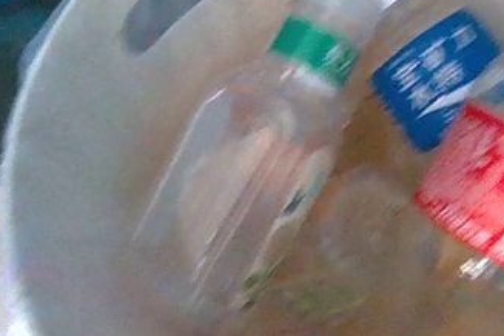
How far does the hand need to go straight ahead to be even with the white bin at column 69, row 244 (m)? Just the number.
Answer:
0.105
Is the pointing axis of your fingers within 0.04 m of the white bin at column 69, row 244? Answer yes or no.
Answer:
No.
